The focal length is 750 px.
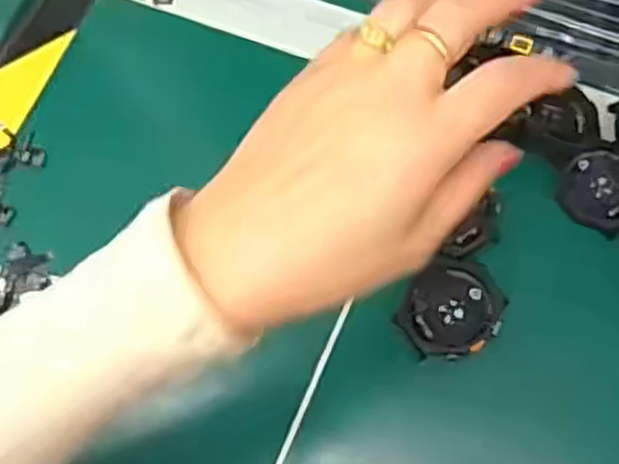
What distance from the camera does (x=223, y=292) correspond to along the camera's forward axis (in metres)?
0.238

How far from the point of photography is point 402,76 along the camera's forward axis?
0.246 m

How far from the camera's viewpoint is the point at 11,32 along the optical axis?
0.492 meters

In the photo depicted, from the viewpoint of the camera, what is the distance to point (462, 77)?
24.4 centimetres

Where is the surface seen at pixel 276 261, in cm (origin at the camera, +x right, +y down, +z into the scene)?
(-0.8, 1.0, 23.7)

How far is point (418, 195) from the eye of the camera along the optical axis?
9.56 inches

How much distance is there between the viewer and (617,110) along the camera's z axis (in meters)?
0.390

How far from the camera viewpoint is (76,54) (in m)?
0.486

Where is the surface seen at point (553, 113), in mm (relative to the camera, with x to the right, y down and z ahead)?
(135, -65, 399)

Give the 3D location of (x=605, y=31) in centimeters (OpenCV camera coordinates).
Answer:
(16.4, -11.0, 40.0)

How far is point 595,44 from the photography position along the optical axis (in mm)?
407

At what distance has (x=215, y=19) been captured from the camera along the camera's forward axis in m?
0.480
